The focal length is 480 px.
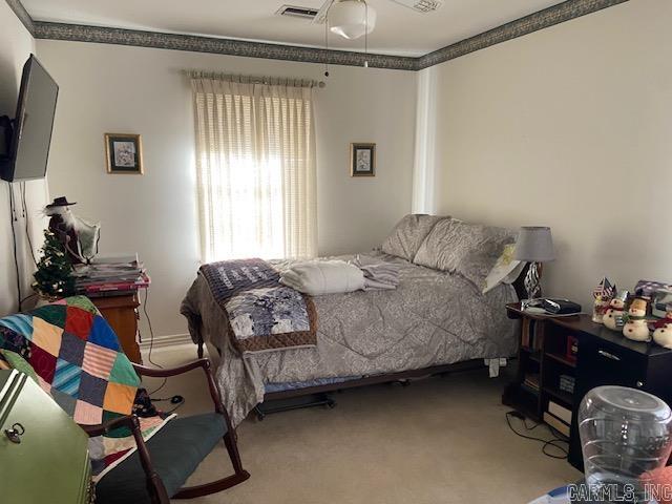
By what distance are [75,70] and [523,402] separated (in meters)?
3.99

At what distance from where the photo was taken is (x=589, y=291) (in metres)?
3.08

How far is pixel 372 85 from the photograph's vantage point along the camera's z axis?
183 inches

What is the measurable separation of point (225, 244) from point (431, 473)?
264cm

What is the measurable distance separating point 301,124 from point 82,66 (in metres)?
1.79

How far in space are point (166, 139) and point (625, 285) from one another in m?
3.52

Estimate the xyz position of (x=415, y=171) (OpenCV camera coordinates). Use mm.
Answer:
(807, -818, 4926)

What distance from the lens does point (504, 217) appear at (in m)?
3.81

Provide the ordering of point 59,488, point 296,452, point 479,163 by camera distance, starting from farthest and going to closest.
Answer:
point 479,163 > point 296,452 > point 59,488

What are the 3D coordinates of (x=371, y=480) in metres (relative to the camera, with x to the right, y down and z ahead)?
(0.17, 1.11, 2.34)

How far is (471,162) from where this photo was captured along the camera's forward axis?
4.16 metres

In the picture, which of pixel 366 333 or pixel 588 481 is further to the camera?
pixel 366 333

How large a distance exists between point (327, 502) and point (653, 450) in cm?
141

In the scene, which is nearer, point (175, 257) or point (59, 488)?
point (59, 488)

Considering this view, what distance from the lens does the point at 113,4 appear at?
3.21m

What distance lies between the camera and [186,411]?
301cm

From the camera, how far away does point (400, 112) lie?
4.79 m

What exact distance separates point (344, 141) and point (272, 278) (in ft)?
6.51

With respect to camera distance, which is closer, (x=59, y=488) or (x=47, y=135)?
(x=59, y=488)

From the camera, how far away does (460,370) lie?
10.6 ft

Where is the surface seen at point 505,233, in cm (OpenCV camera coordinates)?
(119, -13, 339)

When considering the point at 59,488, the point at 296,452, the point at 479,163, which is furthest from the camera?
the point at 479,163

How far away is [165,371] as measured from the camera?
6.99 feet
